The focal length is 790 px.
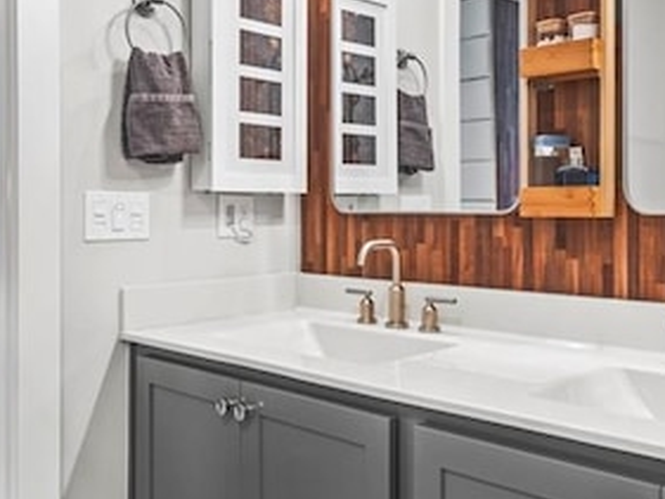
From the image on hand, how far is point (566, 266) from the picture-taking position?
1.76 metres

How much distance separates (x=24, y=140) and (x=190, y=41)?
52 centimetres

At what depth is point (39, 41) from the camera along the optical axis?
70.0 inches

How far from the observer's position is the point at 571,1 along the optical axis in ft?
5.66

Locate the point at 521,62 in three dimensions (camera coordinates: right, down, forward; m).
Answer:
(0.44, -0.43, 1.77)

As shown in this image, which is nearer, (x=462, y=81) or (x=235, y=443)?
(x=235, y=443)

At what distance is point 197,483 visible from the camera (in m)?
1.74

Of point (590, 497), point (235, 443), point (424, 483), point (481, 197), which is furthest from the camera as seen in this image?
point (481, 197)

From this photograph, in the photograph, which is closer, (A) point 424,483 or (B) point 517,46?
(A) point 424,483

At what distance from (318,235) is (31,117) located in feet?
2.85

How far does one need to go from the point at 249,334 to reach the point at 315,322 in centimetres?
21

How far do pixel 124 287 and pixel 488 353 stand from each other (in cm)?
90

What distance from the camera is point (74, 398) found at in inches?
74.5

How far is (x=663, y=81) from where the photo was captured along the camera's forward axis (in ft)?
5.17

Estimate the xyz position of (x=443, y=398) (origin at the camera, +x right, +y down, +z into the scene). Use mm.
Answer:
(175, 232, 1223)

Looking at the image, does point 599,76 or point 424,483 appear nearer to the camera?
point 424,483

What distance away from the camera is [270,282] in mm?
2290

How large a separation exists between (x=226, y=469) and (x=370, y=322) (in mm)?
569

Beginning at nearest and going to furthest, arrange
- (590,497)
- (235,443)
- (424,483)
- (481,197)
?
(590,497), (424,483), (235,443), (481,197)

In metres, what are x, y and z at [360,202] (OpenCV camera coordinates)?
(0.08, -0.13, 2.21)

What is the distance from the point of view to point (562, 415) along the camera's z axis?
43.7 inches

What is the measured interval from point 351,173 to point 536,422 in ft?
4.07

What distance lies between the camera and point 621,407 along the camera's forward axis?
4.63 ft
